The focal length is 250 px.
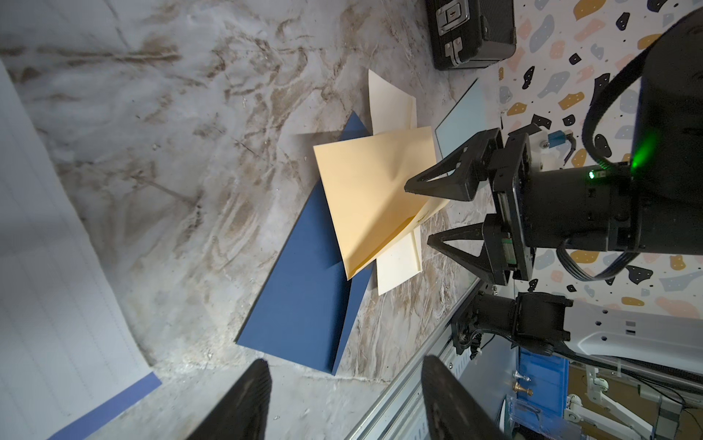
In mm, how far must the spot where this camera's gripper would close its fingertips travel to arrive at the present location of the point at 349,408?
207

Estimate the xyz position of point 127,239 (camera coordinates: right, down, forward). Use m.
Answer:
(-0.120, 0.005, 0.134)

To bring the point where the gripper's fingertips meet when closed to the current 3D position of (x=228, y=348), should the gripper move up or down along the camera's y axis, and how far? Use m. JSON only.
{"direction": "down", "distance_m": 0.028}

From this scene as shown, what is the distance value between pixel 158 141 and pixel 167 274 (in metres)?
0.073

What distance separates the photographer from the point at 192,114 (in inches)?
6.01

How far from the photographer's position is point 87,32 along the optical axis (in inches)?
4.78

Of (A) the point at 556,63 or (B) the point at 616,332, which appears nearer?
(B) the point at 616,332

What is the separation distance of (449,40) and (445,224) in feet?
0.787

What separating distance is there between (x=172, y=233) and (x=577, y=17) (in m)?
0.779

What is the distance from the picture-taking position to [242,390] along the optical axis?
0.076m

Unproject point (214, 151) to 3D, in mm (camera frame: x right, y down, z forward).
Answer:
(-88, -48, 162)

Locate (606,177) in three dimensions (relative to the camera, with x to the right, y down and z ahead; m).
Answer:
(0.170, -0.032, 0.162)

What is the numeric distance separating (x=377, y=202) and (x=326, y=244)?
68mm

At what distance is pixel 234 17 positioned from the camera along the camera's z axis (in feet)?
0.551

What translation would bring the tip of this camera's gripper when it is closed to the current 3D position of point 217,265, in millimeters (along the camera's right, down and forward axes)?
(-87, -27, 71)

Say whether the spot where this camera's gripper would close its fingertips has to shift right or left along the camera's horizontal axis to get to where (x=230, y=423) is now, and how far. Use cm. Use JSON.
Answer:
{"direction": "left", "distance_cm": 3.1}

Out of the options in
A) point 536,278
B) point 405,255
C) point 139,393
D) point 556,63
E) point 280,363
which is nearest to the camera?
point 139,393

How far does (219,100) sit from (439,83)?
327mm

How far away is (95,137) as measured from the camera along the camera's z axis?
4.90 inches

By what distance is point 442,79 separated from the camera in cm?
37.5

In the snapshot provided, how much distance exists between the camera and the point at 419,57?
0.330 meters

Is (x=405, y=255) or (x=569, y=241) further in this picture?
(x=405, y=255)

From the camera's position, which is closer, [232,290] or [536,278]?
[232,290]

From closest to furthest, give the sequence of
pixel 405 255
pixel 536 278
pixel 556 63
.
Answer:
1. pixel 405 255
2. pixel 556 63
3. pixel 536 278

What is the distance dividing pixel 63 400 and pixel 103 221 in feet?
0.272

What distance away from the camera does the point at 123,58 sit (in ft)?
0.428

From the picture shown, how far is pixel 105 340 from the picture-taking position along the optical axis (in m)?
0.129
